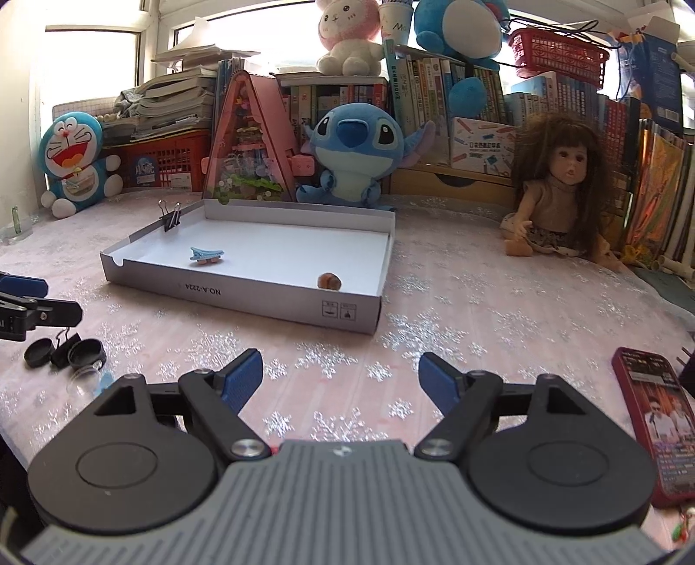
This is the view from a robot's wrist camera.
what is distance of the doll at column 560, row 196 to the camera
41.1 centimetres

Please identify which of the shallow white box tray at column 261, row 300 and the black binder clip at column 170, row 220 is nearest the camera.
the shallow white box tray

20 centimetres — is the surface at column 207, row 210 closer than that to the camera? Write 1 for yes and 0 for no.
0

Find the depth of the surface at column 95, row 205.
58.9 centimetres

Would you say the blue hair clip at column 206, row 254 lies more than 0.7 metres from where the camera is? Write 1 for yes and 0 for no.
0

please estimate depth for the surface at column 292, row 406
18.9 centimetres

